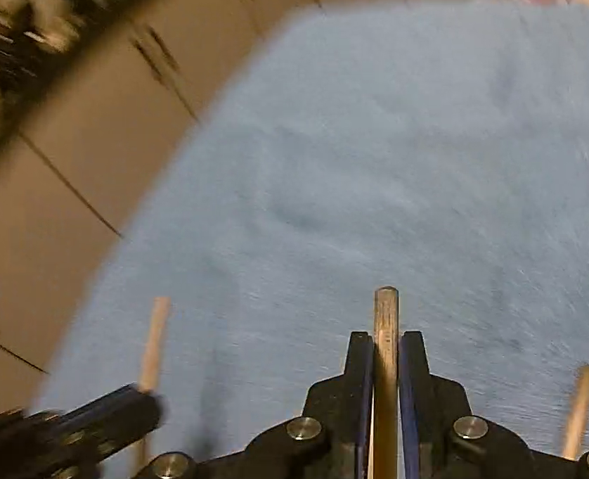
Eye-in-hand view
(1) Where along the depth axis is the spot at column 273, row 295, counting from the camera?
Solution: 25.7 cm
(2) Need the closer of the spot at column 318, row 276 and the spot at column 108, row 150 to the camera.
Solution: the spot at column 318, row 276
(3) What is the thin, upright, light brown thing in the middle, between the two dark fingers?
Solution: A wooden stick or dowel
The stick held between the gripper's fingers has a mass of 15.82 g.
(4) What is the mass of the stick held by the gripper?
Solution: 15.82 g
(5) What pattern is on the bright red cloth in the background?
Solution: The cloth in the background is blue, not red, and no clear pattern shows on it.
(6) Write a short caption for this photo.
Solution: Gripper holding a wooden stick upright
